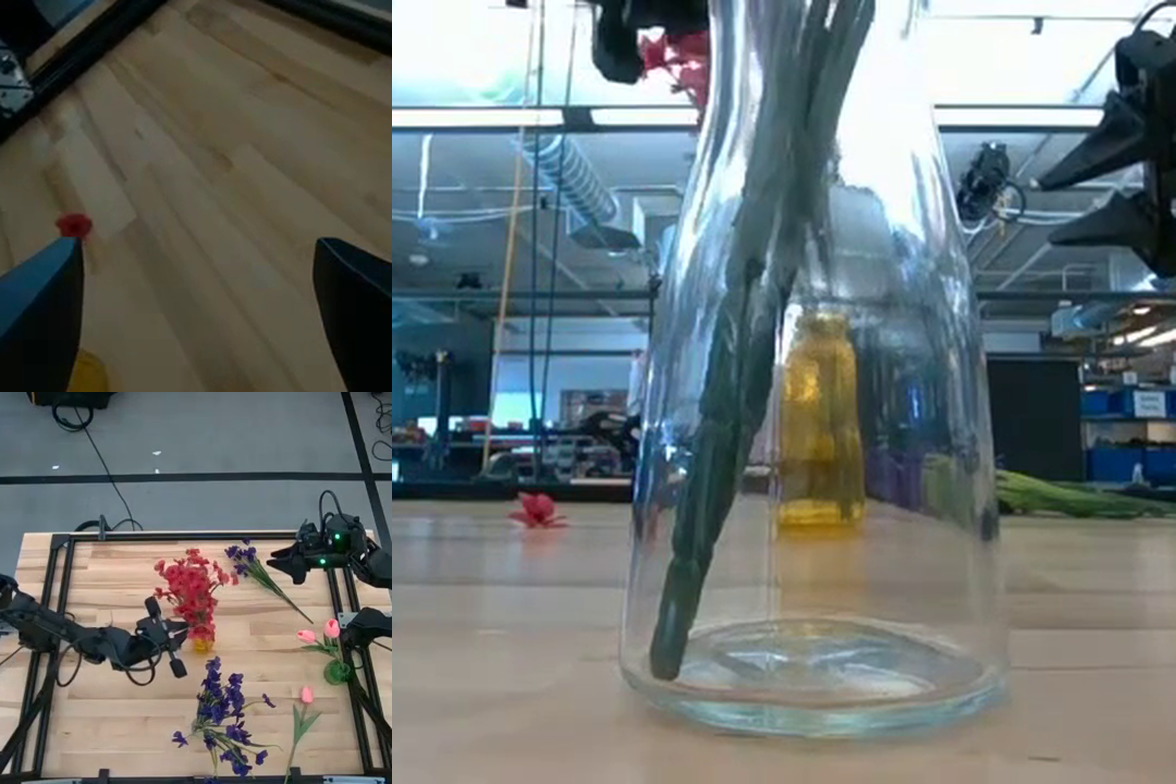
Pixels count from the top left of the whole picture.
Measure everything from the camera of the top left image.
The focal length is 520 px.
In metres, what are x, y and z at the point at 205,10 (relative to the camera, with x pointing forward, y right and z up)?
(0.634, 0.011, 0.230)

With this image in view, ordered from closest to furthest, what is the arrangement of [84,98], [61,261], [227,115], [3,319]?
[3,319]
[61,261]
[227,115]
[84,98]

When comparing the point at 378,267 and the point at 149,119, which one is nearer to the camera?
the point at 378,267

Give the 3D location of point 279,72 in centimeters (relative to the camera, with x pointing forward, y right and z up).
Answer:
(49.8, 7.8, 11.8)

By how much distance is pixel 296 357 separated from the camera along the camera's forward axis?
33.2 centimetres

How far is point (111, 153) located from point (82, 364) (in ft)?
0.81

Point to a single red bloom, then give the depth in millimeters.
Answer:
(74, 224), 512 millimeters

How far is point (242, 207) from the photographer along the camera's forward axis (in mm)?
424

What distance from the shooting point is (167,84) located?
0.58 meters

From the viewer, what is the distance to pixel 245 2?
600 mm

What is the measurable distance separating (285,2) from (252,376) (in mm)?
382

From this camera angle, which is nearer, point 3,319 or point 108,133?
point 3,319

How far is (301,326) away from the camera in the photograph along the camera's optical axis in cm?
34.3

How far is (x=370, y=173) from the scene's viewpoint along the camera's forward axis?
1.257 ft

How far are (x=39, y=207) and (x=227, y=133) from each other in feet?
0.76

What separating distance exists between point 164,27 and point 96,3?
207 mm

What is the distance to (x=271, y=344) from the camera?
34.5 centimetres

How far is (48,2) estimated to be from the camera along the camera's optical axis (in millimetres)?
3336
